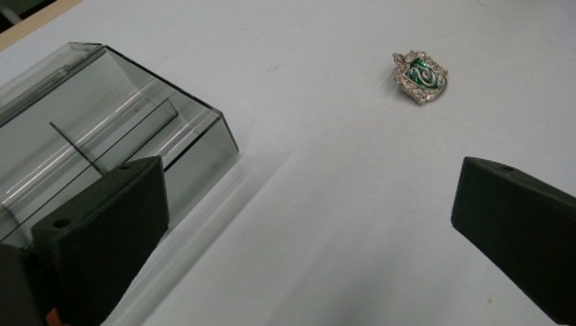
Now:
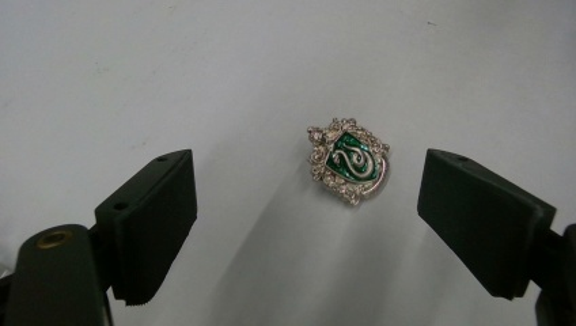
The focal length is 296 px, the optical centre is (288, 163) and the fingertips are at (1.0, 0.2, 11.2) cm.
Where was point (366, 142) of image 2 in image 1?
[432, 66]
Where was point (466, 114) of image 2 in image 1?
[506, 58]
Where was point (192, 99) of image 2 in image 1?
[308, 45]
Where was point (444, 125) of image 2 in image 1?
[489, 63]
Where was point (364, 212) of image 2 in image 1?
[429, 108]
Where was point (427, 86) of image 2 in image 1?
[478, 40]
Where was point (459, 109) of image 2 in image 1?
[501, 55]
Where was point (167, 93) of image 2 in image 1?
[291, 41]
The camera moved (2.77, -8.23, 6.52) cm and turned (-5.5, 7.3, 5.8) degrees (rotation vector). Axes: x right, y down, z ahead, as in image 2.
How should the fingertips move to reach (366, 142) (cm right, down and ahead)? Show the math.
Match in image 1: (432, 66)
Lens distortion: small
Corrected for the turn = (432, 66) rotated by (5.5, -7.3, -5.8) degrees = (381, 27)
Parallax in y = 27 − 142 = -115 px
Pixels from centre = 27 − 163 = -136 px
Depth = (focal length × move down − pixels from centre × move ahead) ÷ parallax = (296 × (-8.23) − (-136) × 6.52) ÷ (-115) = (-2436.08 − (-886.72)) ÷ (-115) = -1549.36 ÷ (-115) = 13.5 cm
Right of the camera = (x − centre x) × depth ÷ focal length = (366 − 288) × 13.5 ÷ 296 = 3.6 cm
Down from the camera = (y − centre y) × depth ÷ focal length = (142 − 163) × 13.5 ÷ 296 = -1.0 cm
From the fingertips = (right, down, depth) − fingertips = (3.6, -1.0, 13.5) − (1.0, 0.2, 11.2) = (2.6, -1.2, 2.3) cm
Between the fingers? no
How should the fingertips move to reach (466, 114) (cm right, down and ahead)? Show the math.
Match in image 1: (506, 58)
Lens distortion: small
Corrected for the turn = (506, 58) rotated by (5.5, -7.3, -5.8) degrees = (448, 15)
Parallax in y = 15 − 114 = -99 px
Pixels from centre = 15 − 163 = -148 px
Depth = (focal length × move down − pixels from centre × move ahead) ÷ parallax = (296 × (-8.23) − (-148) × 6.52) ÷ (-99) = (-2436.08 − (-964.96)) ÷ (-99) = -1471.12 ÷ (-99) = 14.9 cm
Right of the camera = (x − centre x) × depth ÷ focal length = (466 − 288) × 14.9 ÷ 296 = 9.0 cm
Down from the camera = (y − centre y) × depth ÷ focal length = (114 − 163) × 14.9 ÷ 296 = -2.5 cm
From the fingertips = (right, down, depth) − fingertips = (9.0, -2.5, 14.9) − (1.0, 0.2, 11.2) = (8.0, -2.7, 3.7) cm
Between the fingers? no
